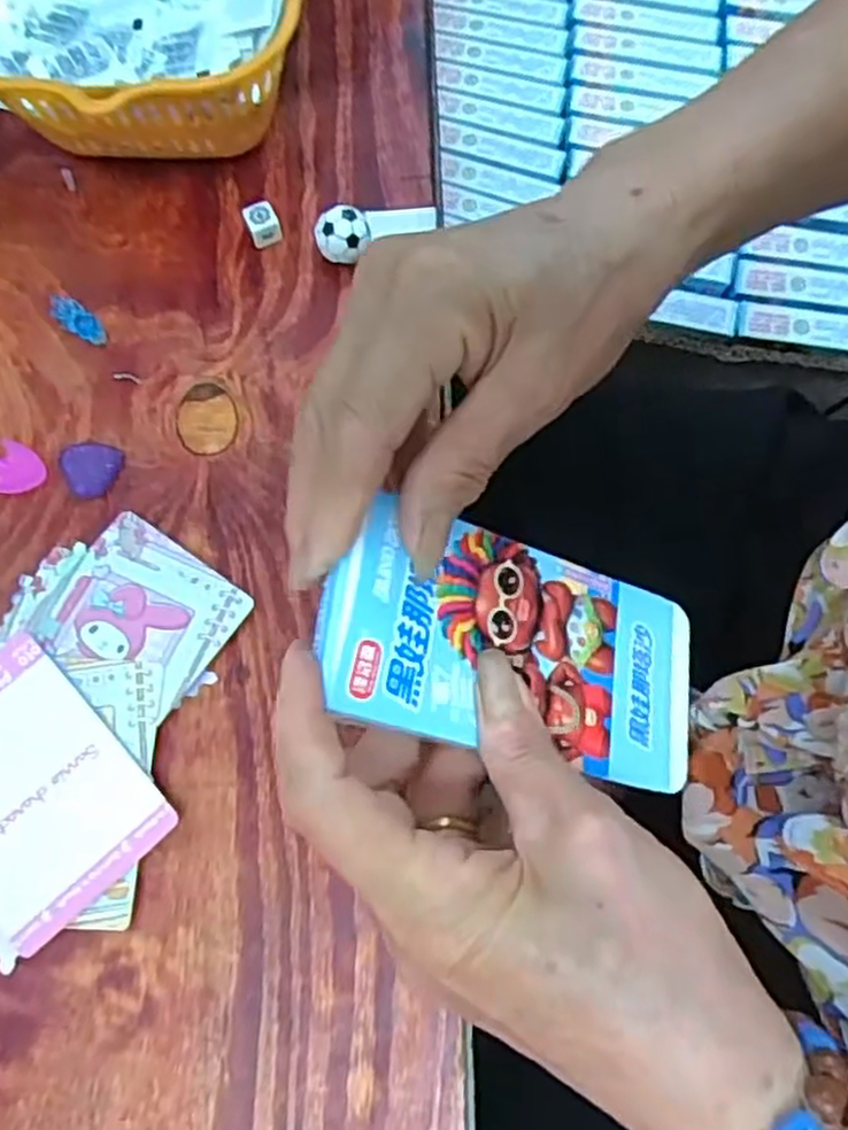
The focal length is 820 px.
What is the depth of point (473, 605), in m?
0.242
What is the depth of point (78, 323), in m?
0.327
